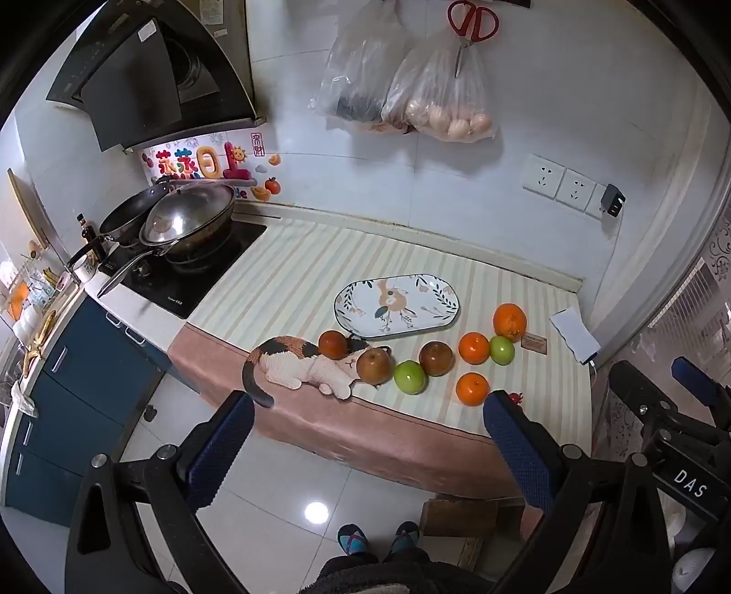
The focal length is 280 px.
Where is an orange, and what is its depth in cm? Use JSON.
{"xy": [473, 389], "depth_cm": 46.3}
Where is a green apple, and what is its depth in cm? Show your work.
Location: (410, 376)
Edge pixels: (397, 385), (423, 370)
Span in pixels = √((423 - 397)² + (385 - 370)²) = 30 px
True span ≈ 5.5 cm
Distance = focal length × true span / span in pixels = 280 × 5.5 / 30 = 51.3 cm
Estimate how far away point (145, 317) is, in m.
0.61
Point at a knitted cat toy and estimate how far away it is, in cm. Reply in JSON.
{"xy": [303, 363], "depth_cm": 54.5}
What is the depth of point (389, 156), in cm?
61.8
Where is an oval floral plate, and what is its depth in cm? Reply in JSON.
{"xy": [396, 304], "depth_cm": 63.2}
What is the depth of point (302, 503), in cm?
96.9
